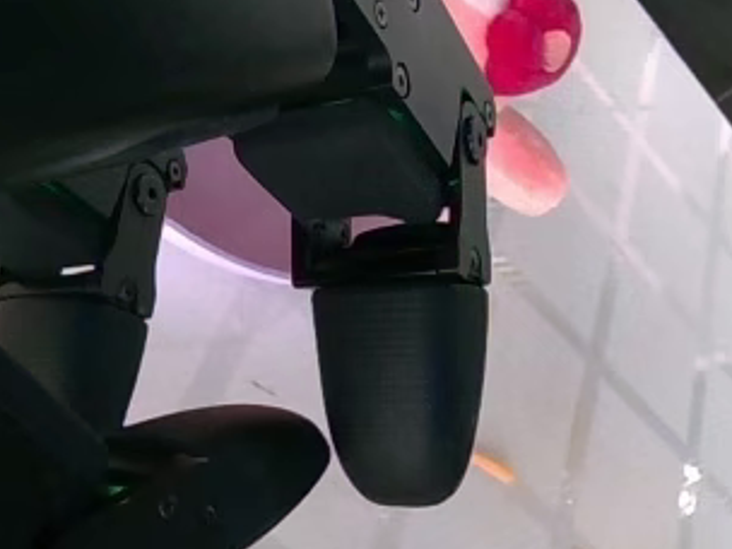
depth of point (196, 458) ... 10.6cm
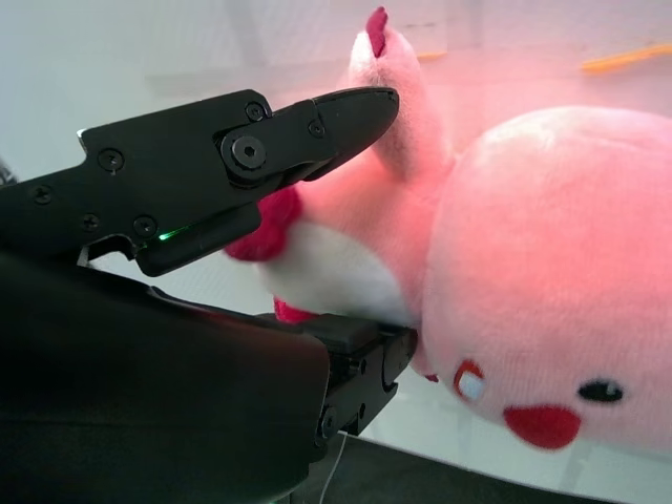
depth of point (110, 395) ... 5.5cm
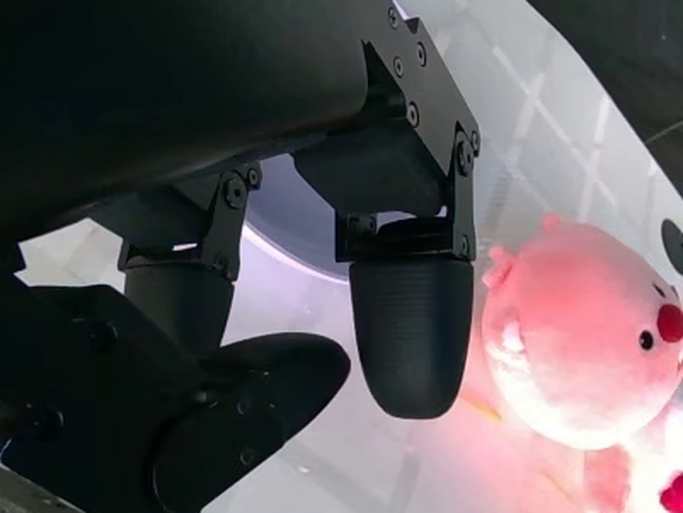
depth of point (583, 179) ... 55.3cm
